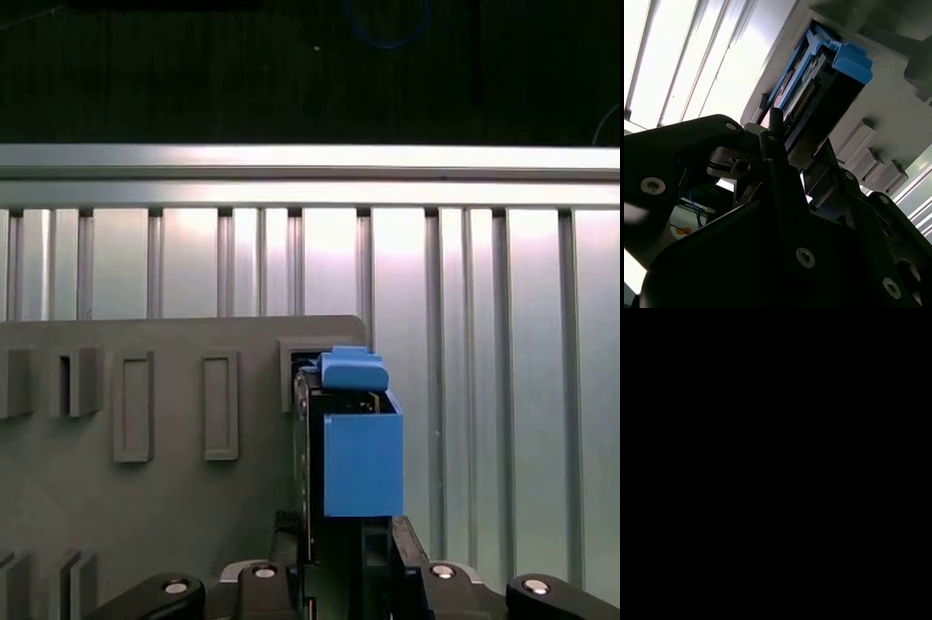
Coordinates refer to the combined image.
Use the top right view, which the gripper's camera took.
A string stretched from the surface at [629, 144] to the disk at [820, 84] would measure 3.3 in.
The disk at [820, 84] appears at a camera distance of 4.8 in.
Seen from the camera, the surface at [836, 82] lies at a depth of 4.7 in.
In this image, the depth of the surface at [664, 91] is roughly 11.1 in.
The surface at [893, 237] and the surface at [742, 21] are 8.9 in apart.
